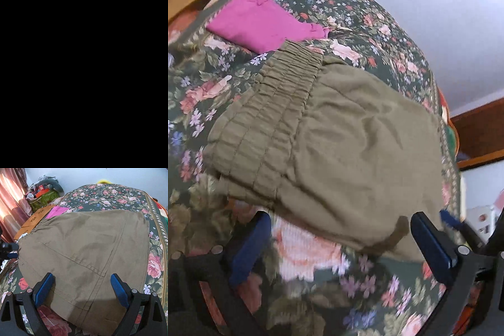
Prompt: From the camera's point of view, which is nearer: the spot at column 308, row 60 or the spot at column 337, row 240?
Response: The spot at column 337, row 240

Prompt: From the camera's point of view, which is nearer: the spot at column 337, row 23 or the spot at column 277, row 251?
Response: The spot at column 277, row 251

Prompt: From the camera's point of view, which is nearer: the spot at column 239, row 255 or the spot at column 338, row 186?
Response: The spot at column 239, row 255

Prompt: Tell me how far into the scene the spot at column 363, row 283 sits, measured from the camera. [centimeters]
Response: 10.1 centimetres

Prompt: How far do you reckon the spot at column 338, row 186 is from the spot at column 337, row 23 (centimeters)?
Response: 51.9 centimetres

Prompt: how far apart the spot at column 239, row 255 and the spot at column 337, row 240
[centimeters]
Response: 6.8 centimetres

